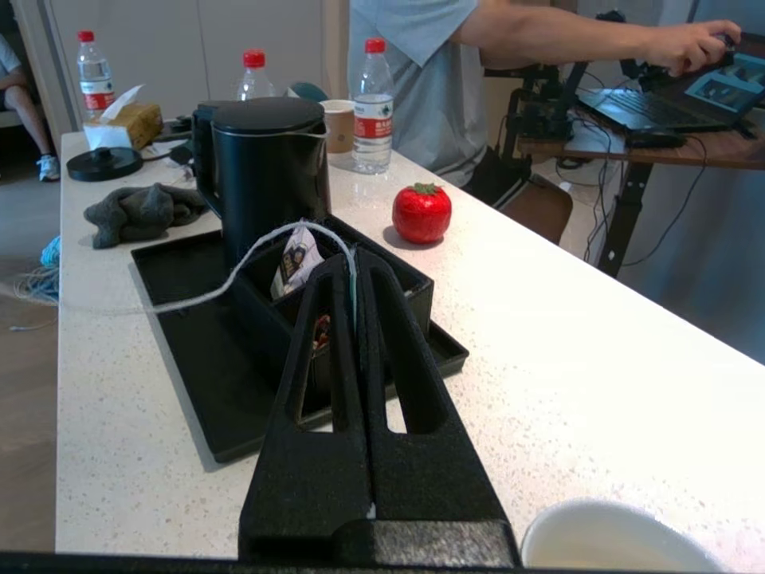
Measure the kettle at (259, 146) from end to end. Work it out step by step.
Real size ≈ 14.9 cm
Endpoints: (256, 99), (266, 233)
Size in the image = sqrt((266 - 256)^2 + (233 - 99)^2) = 134 px
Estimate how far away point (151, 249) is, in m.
0.681
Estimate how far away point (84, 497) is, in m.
0.381
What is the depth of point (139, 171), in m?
0.957
